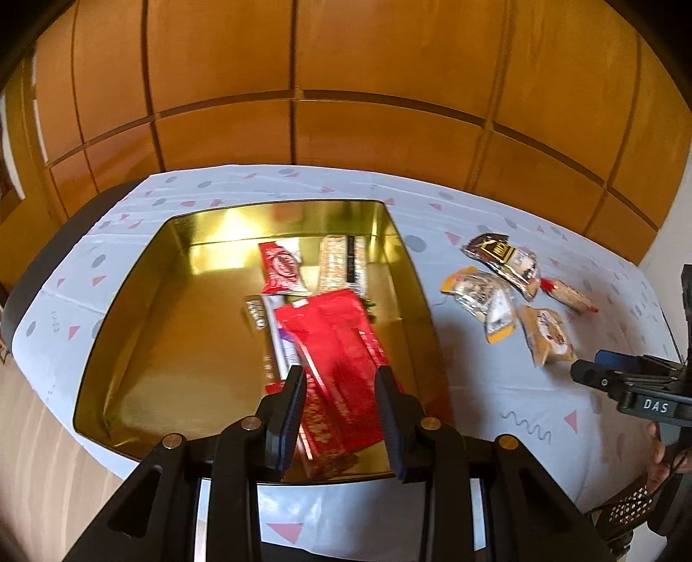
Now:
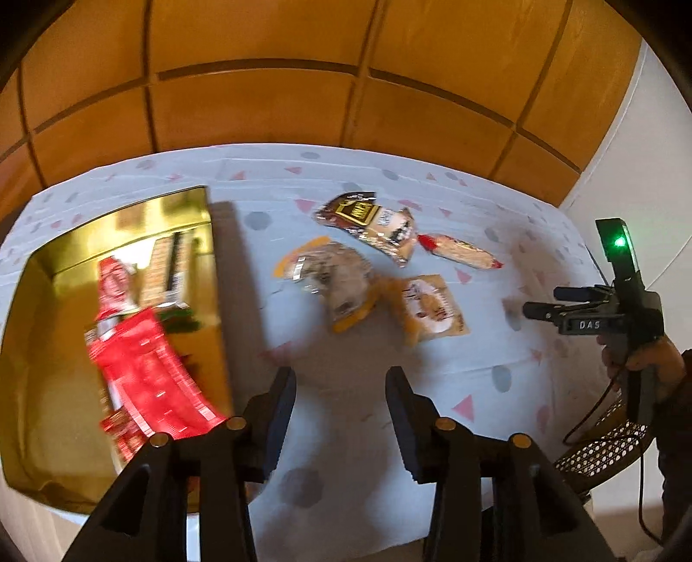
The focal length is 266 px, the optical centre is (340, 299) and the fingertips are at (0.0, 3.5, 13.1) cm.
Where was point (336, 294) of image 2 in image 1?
[494, 311]
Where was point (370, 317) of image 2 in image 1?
[512, 335]
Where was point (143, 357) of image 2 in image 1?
[341, 331]
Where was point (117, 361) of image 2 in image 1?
[311, 329]
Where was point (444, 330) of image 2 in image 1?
[563, 353]
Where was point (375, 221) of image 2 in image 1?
[511, 260]
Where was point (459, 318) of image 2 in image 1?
[571, 347]
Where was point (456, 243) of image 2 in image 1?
[567, 288]
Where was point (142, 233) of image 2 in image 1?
[305, 229]
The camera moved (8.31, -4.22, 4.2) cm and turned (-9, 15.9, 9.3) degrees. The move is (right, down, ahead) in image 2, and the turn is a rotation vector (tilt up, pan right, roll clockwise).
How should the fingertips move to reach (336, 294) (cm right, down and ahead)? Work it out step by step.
Match in image 1: (494, 311)
Lens distortion: too large to triangulate
Depth ≈ 22.6 cm
Right of the camera = (x − centre x) × depth ÷ focal length = (336 − 340) × 22.6 ÷ 266 = -0.3 cm
Down from the camera = (y − centre y) × depth ÷ focal length = (294 − 299) × 22.6 ÷ 266 = -0.4 cm
Offset = (right, down, depth) − fingertips = (-0.3, -0.4, 22.6) − (0.0, 3.5, 13.1) = (-0.3, -3.9, 9.5) cm
Would the fingertips close on that exact spot? no
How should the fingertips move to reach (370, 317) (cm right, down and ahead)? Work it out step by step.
Match in image 1: (512, 335)
Lens distortion: too large to triangulate
Depth ≈ 24.1 cm
Right of the camera = (x − centre x) × depth ÷ focal length = (370 − 340) × 24.1 ÷ 266 = 2.7 cm
Down from the camera = (y − centre y) × depth ÷ focal length = (317 − 299) × 24.1 ÷ 266 = 1.6 cm
Offset = (right, down, depth) − fingertips = (2.7, 1.6, 24.1) − (0.0, 3.5, 13.1) = (2.7, -1.9, 11.0) cm
Would the fingertips close on that exact spot? no
